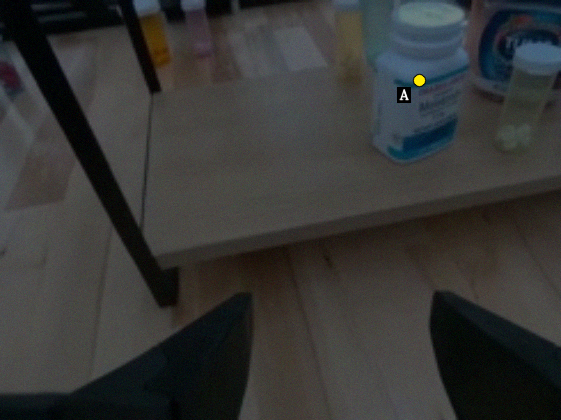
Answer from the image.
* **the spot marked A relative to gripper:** right: 2 inches, then up: 2 inches, then forward: 6 inches
